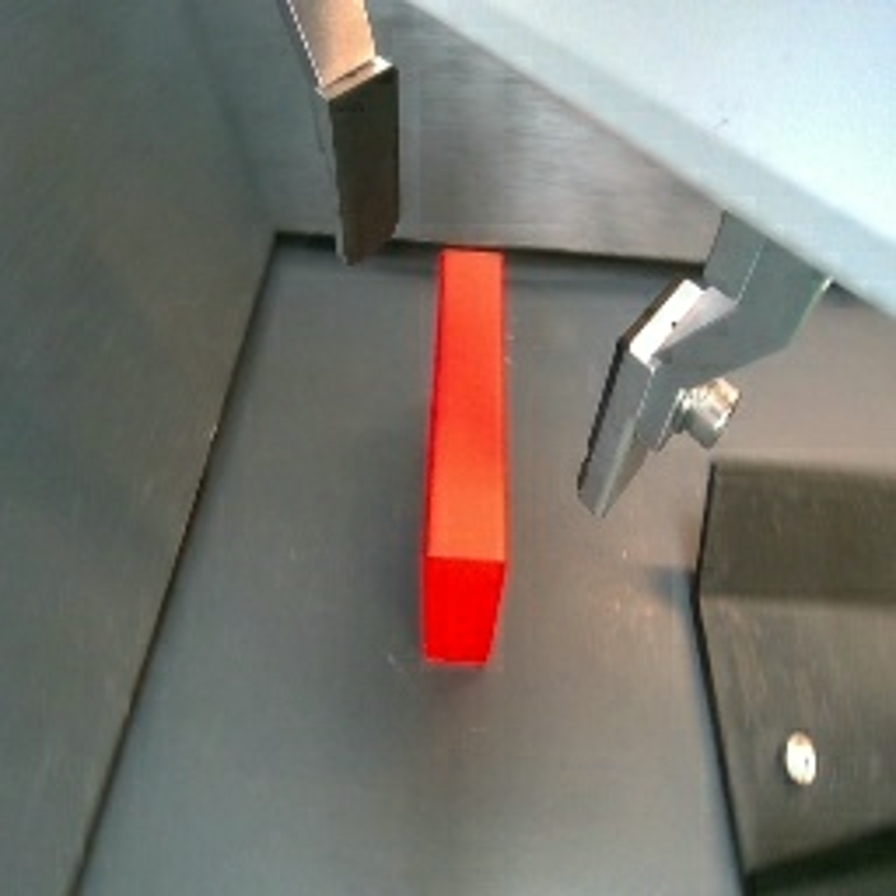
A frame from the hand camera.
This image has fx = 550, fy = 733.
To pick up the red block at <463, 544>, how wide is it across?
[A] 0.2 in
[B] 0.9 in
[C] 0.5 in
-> [B] 0.9 in
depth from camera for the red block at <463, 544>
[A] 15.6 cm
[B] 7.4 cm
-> [A] 15.6 cm
